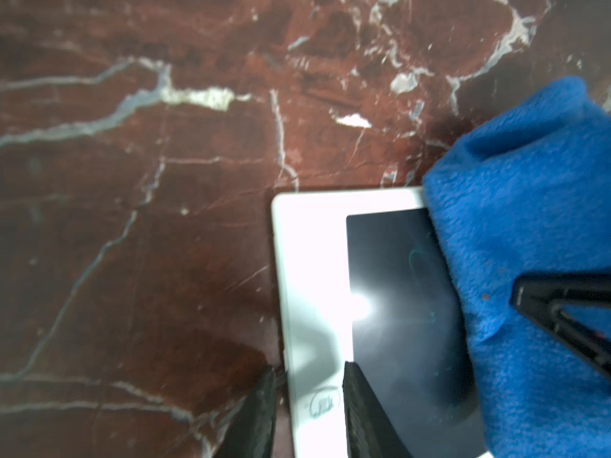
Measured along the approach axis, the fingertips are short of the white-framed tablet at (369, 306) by 1.9 centimeters.
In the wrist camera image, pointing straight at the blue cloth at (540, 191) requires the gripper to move up.
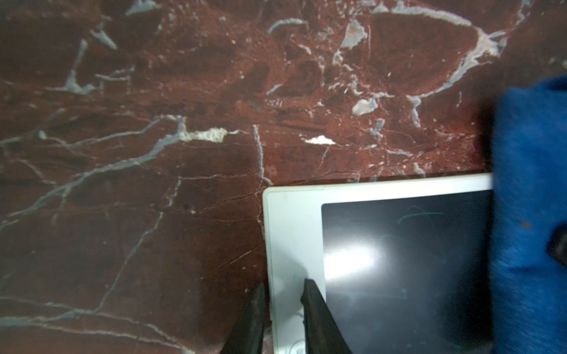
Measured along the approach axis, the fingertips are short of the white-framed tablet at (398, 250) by 1.3 centimeters.
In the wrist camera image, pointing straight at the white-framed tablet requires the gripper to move up.
